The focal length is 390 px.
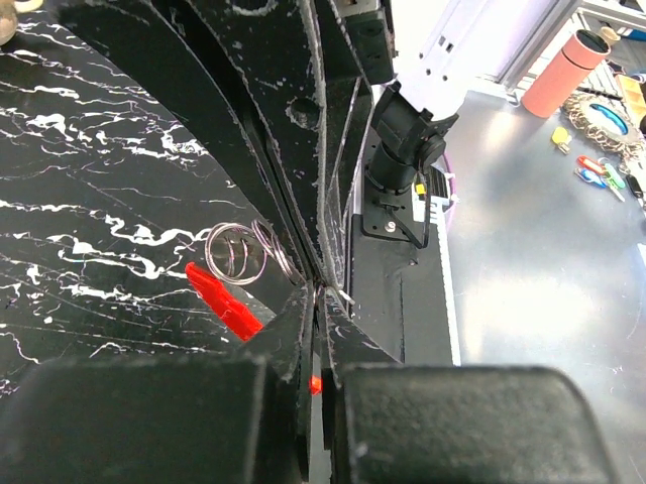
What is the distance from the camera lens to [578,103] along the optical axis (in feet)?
2.487

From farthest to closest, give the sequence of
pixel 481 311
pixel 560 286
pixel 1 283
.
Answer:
pixel 560 286, pixel 481 311, pixel 1 283

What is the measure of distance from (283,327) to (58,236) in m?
0.415

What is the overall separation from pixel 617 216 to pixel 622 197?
0.168 feet

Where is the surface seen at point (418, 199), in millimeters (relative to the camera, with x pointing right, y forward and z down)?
(131, 550, -65)

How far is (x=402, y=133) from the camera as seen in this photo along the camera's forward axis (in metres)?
0.435

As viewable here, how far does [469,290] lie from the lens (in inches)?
19.56

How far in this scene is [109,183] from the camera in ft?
1.502

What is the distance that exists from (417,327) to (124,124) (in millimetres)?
446

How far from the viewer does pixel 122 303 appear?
1.296 feet

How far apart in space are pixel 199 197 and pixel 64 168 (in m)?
0.156

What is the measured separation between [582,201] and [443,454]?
2.407 ft

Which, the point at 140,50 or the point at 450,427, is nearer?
the point at 450,427

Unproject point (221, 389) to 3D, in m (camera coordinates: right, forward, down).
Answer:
(-0.009, 0.033, 0.012)

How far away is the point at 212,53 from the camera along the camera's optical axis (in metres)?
0.093

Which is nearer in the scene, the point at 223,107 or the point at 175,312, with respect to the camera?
the point at 223,107

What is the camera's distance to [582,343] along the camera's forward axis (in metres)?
0.497

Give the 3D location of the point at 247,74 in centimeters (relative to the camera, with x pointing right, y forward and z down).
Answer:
(-1.7, 8.8, -3.9)

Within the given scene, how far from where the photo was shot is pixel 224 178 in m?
0.498

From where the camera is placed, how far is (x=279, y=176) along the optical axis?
123 millimetres

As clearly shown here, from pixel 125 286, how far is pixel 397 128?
1.099 feet

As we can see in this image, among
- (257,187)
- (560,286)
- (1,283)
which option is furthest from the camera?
(560,286)

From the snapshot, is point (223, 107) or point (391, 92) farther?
point (391, 92)
